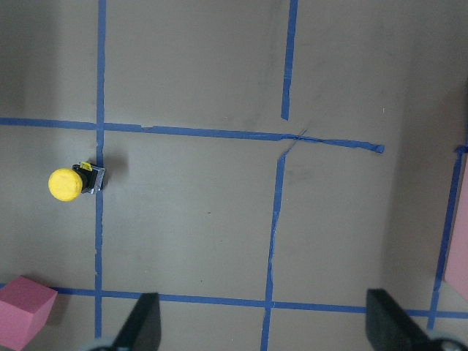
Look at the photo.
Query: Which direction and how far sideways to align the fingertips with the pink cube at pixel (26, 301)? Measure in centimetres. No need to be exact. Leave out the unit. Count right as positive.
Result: -29
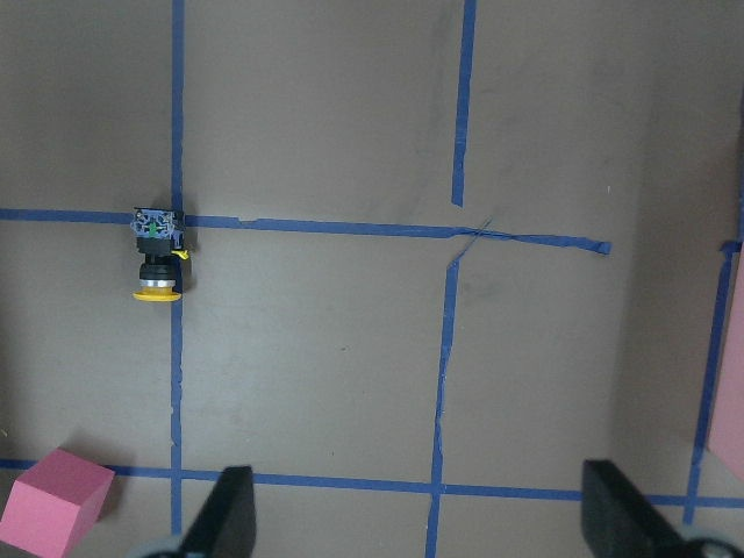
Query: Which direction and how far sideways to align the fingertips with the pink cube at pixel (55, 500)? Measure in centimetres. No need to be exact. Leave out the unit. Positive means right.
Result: -28
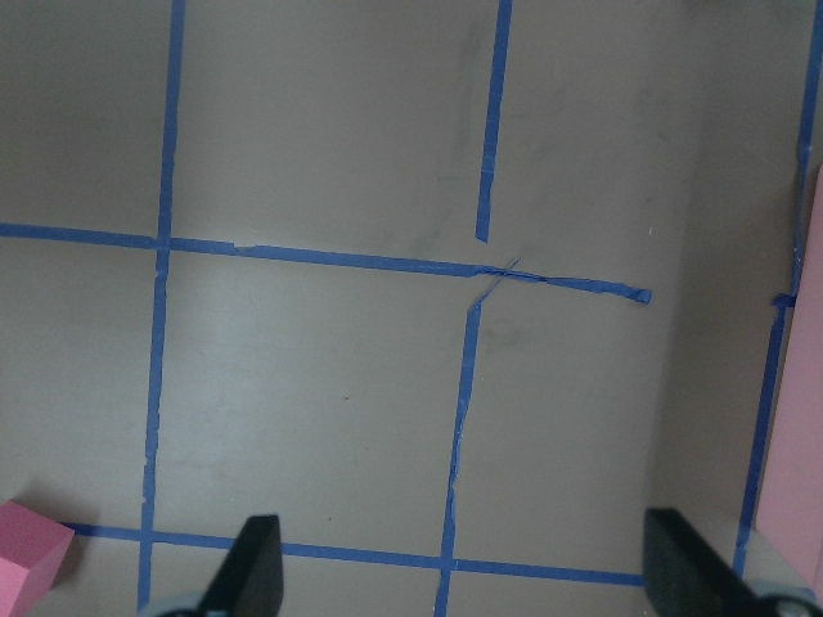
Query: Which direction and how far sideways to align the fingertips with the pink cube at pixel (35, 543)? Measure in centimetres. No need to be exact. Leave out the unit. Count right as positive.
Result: -30
